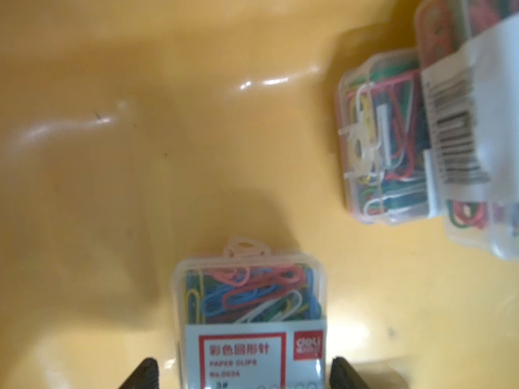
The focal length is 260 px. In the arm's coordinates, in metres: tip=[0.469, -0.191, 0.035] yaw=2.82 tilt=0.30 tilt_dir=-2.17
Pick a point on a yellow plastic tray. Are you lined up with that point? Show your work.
Yellow plastic tray: pixel (39, 146)
Spot straight below the gripper: (243, 367)
Offset right in the picture ≈ -0.071 m
Offset up in the picture ≈ 0.076 m
Picture right, in the arm's axes = (cos(yaw), sin(yaw)) = (cos(2.82), sin(2.82)) = (-0.949, 0.316)
Picture up, in the arm's axes = (-sin(yaw), cos(yaw)) = (-0.316, -0.949)
Move = offset right × picture right + offset up × picture up = -0.071 × (-0.949, 0.316) + 0.076 × (-0.316, -0.949) = (0.043, -0.095) m
Target = tip + move = (0.469, -0.191) + (0.043, -0.095) = (0.512, -0.286) m
Distance to move = √(0.043² + (-0.095)²) = 0.104 m
Lined up (within 0.02 m)? 0.104 ≥ 0.02, so no
